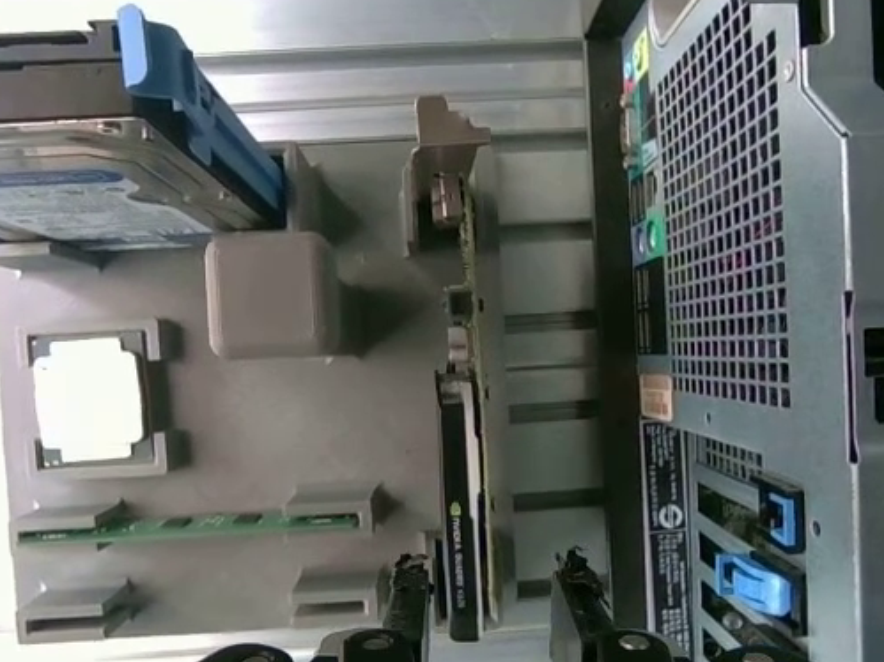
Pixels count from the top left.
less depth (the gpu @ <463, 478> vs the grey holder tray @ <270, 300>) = grey holder tray
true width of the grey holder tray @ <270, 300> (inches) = 1.3
